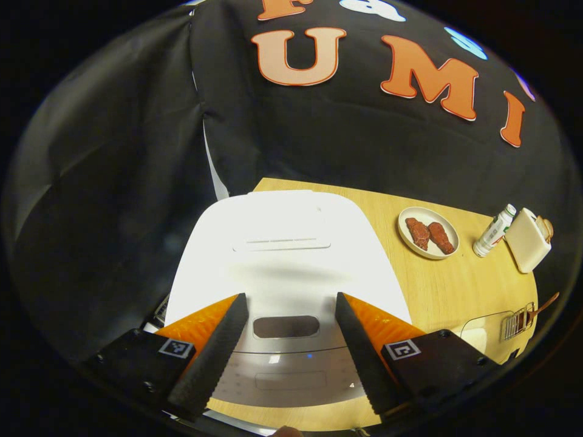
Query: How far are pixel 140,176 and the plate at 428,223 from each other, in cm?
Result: 88.2 centimeters.
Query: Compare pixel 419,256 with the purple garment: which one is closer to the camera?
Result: No purple garment visible.
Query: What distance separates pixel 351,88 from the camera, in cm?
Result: 42.5 centimeters.
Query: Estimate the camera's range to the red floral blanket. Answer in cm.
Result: Red floral blanket not visible.
